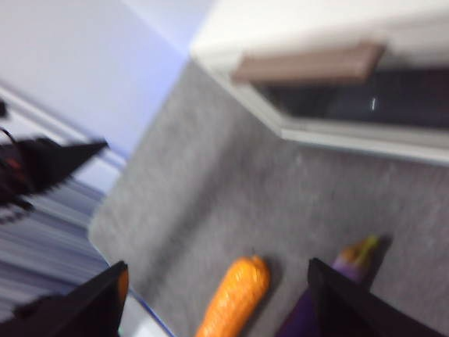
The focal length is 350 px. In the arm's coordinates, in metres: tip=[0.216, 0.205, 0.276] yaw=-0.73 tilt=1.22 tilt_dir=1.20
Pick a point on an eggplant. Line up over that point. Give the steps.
Eggplant: pixel (305, 328)
Going straight down, the gripper lands: below the image
Gap right in the image ≈ -0.093 m
Gap up in the image ≈ 0.056 m
Image right, in the arm's axes = (cos(yaw), sin(yaw)) = (cos(-0.73), sin(-0.73)) = (0.745, -0.667)
Image up, in the arm's axes = (-sin(yaw), cos(yaw)) = (0.667, 0.745)
Move = gap right · image right + gap up · image up = -0.093 · (0.745, -0.667) + 0.056 · (0.667, 0.745) = (-0.032, 0.104) m
New position = tip + move = (0.216, 0.205) + (-0.032, 0.104) = (0.184, 0.309) m
Distance to move = √((-0.032)² + 0.104²) = 0.109 m
Lined up to begin with (within 0.02 m)? 0.109 ≥ 0.02, so no
